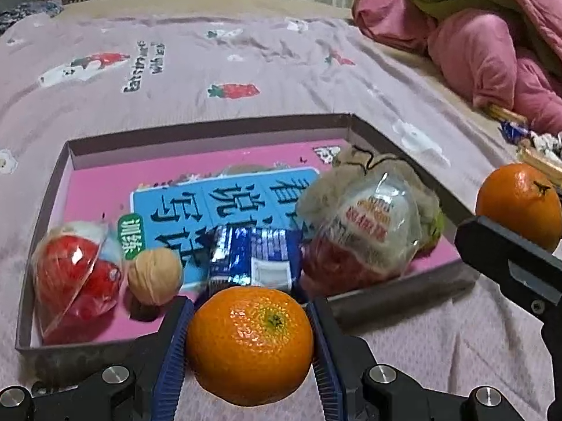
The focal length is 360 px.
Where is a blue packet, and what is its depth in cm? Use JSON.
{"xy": [257, 256], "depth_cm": 19.8}
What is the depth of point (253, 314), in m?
0.10
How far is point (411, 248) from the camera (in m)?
0.17
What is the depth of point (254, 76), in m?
0.53
